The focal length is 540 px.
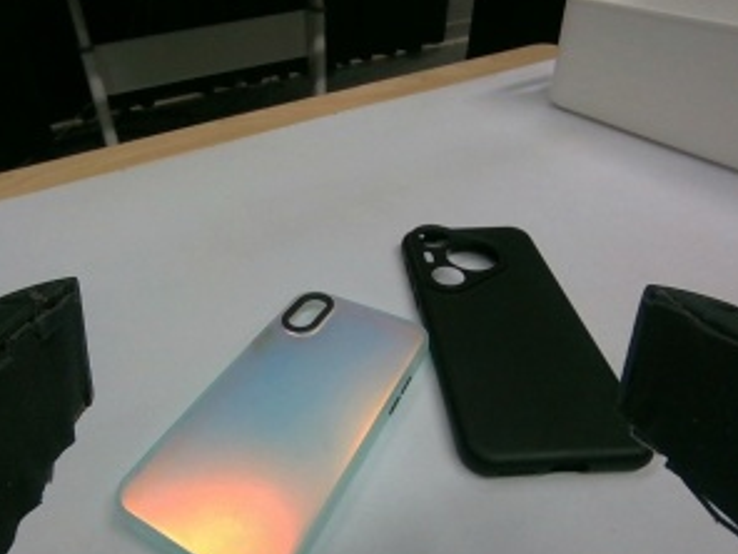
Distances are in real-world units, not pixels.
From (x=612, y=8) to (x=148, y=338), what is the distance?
1.388 ft

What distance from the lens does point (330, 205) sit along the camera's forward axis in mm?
377

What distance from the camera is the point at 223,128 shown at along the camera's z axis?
0.524 metres

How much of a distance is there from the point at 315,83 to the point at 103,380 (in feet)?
5.961

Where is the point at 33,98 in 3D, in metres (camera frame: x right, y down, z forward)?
(-0.946, -0.505, 1.426)

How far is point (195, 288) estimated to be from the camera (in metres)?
0.301

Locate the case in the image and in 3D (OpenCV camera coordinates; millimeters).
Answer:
[275, 427], at (-39, 63, 222)

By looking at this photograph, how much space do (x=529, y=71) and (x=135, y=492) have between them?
0.578 meters

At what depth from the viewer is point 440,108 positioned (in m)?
0.521

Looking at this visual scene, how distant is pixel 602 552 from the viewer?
19.8 cm

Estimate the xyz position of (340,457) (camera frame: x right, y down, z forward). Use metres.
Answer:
(-0.012, 0.071, 0.213)

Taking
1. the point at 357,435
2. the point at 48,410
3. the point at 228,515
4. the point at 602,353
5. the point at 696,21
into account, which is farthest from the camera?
the point at 696,21

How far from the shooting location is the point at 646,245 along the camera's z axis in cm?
35.1

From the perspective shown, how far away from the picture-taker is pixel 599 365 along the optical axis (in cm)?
25.5

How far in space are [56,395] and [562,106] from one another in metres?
0.524

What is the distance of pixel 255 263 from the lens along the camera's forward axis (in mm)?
321

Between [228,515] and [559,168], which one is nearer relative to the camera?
[228,515]

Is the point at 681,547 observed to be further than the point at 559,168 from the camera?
No
